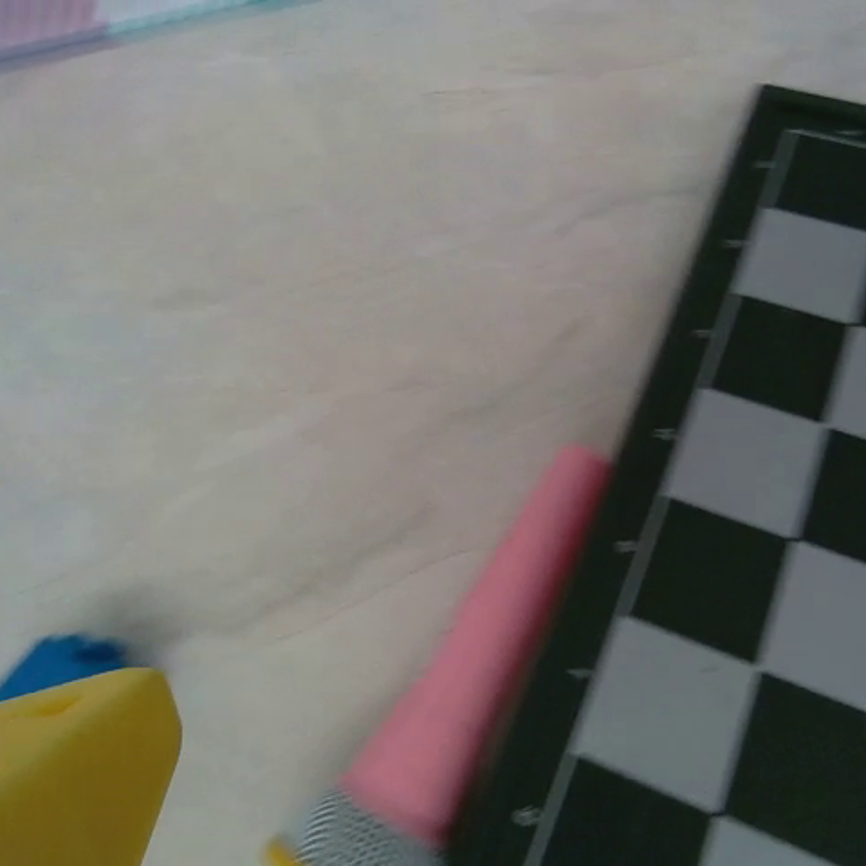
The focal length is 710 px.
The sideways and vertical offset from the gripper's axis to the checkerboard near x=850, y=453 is 102 mm to the right and 30 mm down.
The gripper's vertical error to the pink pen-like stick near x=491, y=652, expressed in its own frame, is 81 mm down.
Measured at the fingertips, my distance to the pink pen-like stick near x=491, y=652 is 126 mm.
